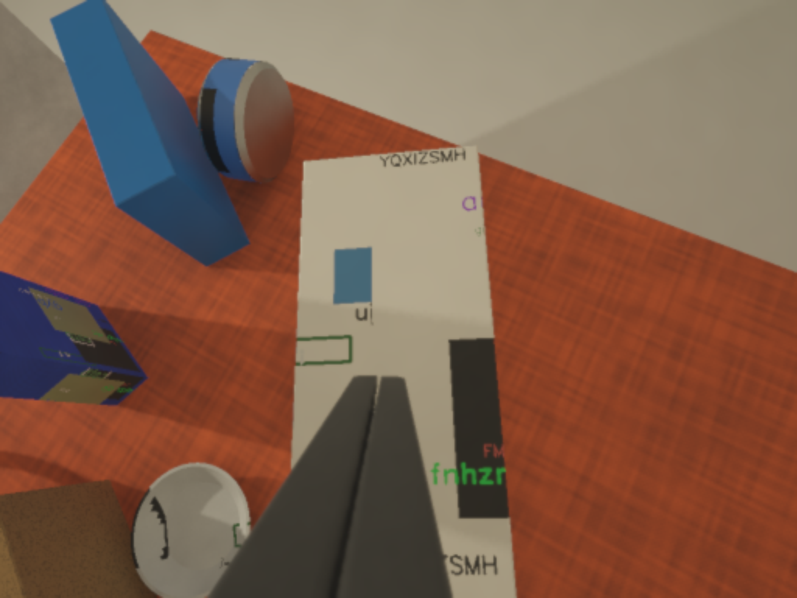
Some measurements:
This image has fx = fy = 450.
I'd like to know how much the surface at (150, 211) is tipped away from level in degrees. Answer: 90
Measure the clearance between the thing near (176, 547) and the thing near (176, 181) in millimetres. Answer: 146
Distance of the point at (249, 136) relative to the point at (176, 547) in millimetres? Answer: 281
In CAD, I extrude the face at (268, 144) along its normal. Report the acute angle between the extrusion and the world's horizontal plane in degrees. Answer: 0
